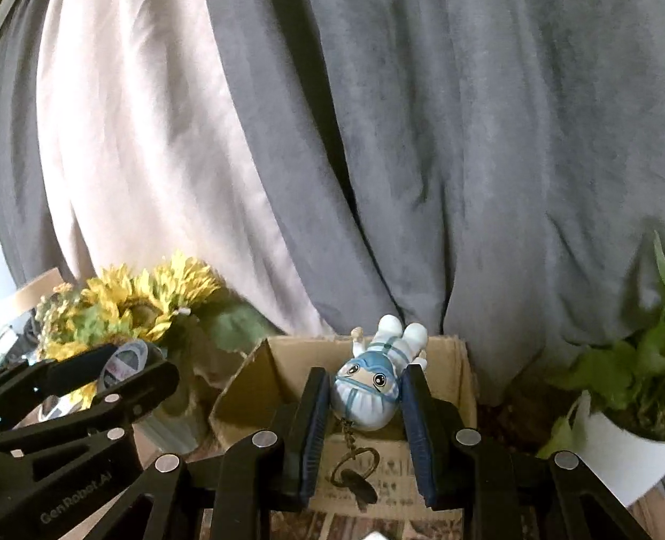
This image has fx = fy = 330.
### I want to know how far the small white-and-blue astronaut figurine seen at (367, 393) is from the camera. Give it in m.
0.109 metres

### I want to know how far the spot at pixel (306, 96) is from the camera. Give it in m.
0.287 metres

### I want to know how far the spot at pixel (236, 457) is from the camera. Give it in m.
0.066 metres

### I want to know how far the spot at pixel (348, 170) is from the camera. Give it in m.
0.321 metres

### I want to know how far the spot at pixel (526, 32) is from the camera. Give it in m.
0.231 metres

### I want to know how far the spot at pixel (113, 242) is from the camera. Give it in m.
0.442 metres

